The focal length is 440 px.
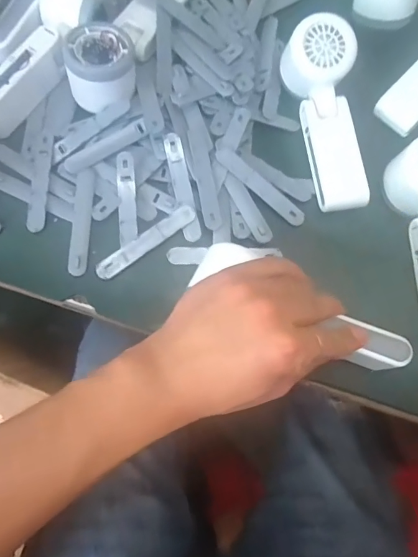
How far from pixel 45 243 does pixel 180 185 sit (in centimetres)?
12.3

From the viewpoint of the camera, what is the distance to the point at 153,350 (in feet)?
0.901

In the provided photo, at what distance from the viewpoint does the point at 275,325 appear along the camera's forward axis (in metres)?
0.249

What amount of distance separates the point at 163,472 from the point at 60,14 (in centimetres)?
46.9

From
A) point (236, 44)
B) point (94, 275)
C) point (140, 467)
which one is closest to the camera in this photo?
point (94, 275)

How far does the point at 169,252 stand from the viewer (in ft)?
1.207

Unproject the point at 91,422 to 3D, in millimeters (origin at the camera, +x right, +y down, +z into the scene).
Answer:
(-67, 82, 251)

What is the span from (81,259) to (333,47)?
0.899 feet

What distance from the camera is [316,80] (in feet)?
1.220

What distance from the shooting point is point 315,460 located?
0.538 metres

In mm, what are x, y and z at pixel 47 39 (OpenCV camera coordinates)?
(-138, -204, 374)

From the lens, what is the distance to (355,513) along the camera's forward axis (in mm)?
496

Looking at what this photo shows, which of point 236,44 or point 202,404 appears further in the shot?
point 236,44

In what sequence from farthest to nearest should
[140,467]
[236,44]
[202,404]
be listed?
[140,467], [236,44], [202,404]

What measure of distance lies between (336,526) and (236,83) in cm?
47.6

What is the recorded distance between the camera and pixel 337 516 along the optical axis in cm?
49.6

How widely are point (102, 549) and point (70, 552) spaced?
0.097 feet

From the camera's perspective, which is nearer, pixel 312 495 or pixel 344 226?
pixel 344 226

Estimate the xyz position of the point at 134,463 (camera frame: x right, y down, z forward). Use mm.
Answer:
(-80, 197, 470)

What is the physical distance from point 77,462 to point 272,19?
0.425 m

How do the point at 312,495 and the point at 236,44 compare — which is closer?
the point at 236,44

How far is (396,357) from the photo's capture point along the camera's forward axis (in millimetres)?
312

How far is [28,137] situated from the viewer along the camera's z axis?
39.1 centimetres
